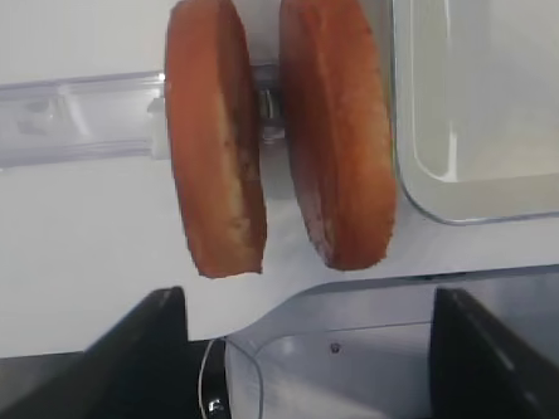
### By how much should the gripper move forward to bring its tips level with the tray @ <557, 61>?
Something like 6.2 inches.

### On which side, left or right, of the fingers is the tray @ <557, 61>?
That's right.

